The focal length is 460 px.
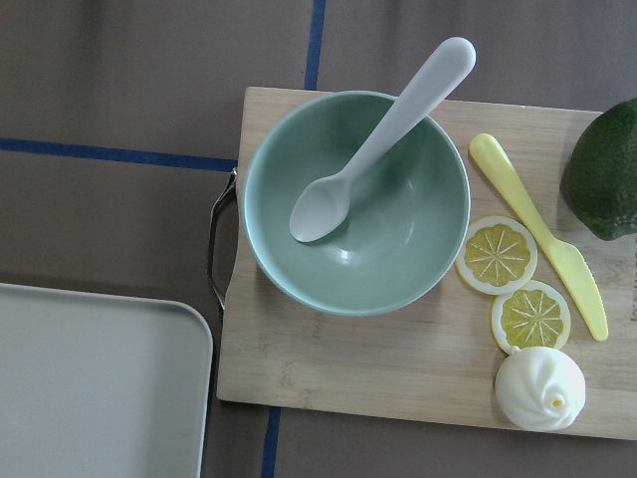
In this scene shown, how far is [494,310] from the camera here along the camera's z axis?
343 millimetres

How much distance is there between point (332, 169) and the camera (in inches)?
12.82

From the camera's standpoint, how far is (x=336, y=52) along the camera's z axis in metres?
0.37

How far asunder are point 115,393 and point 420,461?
0.24 meters

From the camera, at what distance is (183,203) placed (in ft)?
1.21

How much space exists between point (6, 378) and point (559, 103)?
0.49 metres

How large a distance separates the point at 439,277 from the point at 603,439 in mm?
211

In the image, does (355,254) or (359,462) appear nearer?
(355,254)

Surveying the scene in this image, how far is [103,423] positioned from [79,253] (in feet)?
0.45

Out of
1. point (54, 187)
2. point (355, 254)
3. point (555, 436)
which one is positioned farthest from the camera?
point (54, 187)

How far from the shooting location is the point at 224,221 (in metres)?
0.36

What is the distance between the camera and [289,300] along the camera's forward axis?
1.138 feet

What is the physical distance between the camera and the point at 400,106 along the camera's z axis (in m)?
0.27

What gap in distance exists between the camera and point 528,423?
31.5cm

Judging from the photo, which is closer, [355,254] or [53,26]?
[355,254]

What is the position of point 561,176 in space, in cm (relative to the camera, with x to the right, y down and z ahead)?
(18.2, -4.6, 34.5)

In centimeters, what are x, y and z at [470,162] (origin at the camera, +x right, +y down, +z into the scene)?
(11.4, -5.7, 34.9)

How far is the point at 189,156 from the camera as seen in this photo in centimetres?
36.8

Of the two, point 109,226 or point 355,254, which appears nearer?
point 355,254

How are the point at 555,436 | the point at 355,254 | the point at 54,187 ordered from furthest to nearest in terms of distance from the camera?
the point at 54,187 > the point at 555,436 > the point at 355,254

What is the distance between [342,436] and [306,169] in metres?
0.21

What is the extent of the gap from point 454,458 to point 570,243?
185 millimetres

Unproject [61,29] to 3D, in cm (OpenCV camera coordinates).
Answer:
(-21.2, -17.1, 37.6)
